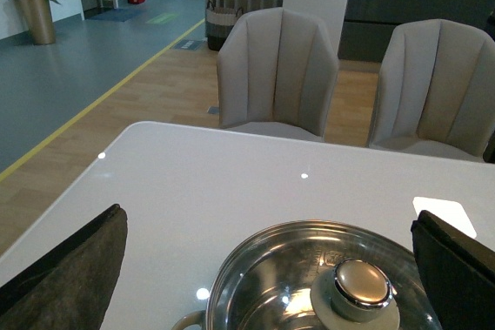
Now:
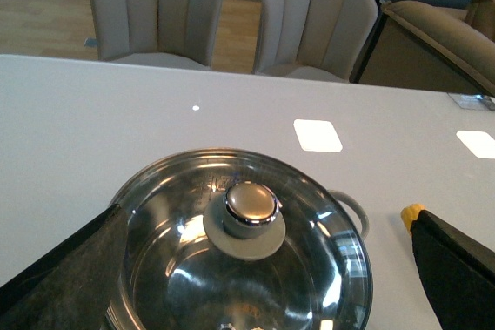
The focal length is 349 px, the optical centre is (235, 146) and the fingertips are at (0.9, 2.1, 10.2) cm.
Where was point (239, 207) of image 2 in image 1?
[348, 286]
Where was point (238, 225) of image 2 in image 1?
[347, 304]
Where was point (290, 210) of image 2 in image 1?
[405, 298]
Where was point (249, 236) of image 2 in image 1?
[358, 319]
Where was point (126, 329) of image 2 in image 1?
out of view
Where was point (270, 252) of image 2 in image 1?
out of view
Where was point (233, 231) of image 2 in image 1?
[342, 310]
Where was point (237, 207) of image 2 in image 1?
[346, 286]
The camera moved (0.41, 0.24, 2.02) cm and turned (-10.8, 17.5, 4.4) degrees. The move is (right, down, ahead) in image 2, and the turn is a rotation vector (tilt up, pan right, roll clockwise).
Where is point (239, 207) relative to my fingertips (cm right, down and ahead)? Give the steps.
Match in image 1: (348, 286)
Lens distortion: small
Without the rotation = (348, 286) rotated by (10.8, -17.5, -4.4) degrees = (242, 205)
Disparity in x = 242 − 239 = 3 px, too small to triangulate
Estimated depth ≈ 27.2 cm
Right of the camera = (x − centre x) × depth ÷ focal length = (239 − 235) × 27.2 ÷ 349 = 0.3 cm
Down from the camera = (y − centre y) × depth ÷ focal length = (207 − 146) × 27.2 ÷ 349 = 4.8 cm
From the fingertips = (right, down, depth) − fingertips = (0.3, 4.8, 27.2) − (0.9, 2.1, 10.2) = (-0.6, 2.7, 17.0) cm
If I closed now, would that point be between the fingertips? no
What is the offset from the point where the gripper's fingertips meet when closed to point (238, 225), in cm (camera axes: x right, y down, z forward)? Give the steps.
Match in image 1: (347, 304)
Lens distortion: small
Without the rotation = (347, 304) rotated by (10.8, -17.5, -4.4) degrees = (241, 220)
Disparity in y = 220 − 225 = -5 px, too small to triangulate
Estimated depth ≈ 26.8 cm
Right of the camera = (x − centre x) × depth ÷ focal length = (238 − 235) × 26.8 ÷ 349 = 0.2 cm
Down from the camera = (y − centre y) × depth ÷ focal length = (225 − 146) × 26.8 ÷ 349 = 6.1 cm
From the fingertips = (right, down, depth) − fingertips = (0.2, 6.1, 26.8) − (0.9, 2.1, 10.2) = (-0.7, 4.0, 16.6) cm
If I closed now, would that point be between the fingertips? no
